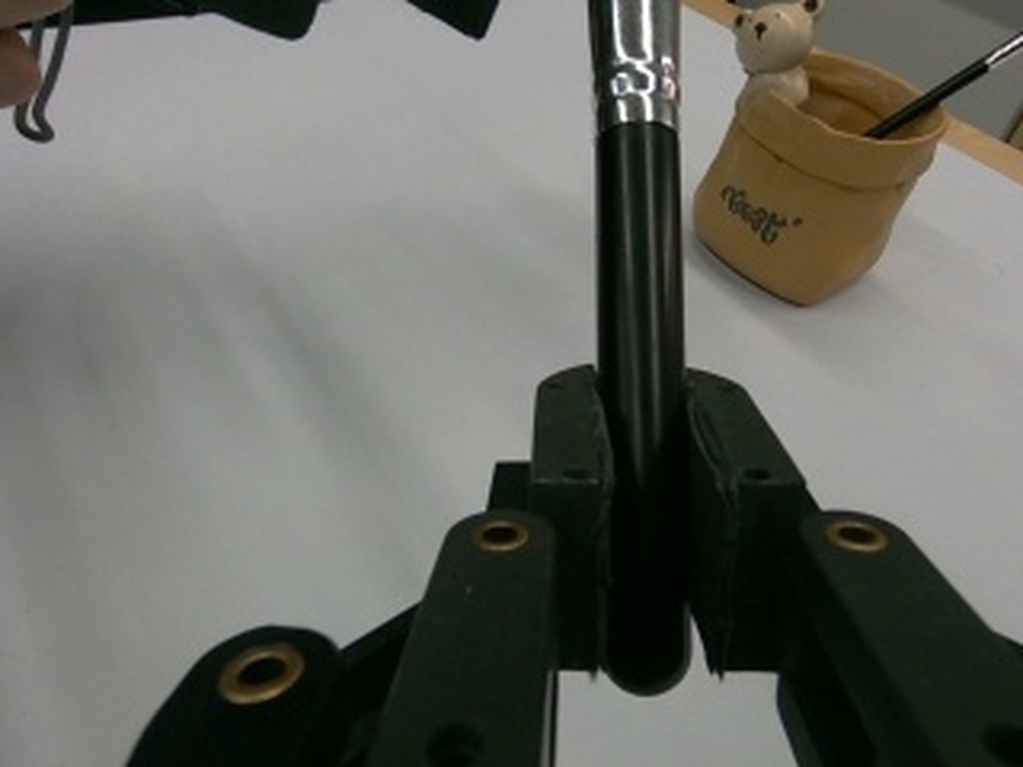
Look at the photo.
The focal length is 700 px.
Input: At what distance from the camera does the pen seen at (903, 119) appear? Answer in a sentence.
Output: It's roughly 270 millimetres from the lens.
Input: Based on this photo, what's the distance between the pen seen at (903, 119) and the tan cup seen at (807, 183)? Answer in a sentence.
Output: My estimate is 51 millimetres.
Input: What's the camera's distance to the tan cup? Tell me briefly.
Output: Around 260 millimetres.
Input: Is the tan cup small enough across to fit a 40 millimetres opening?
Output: No.
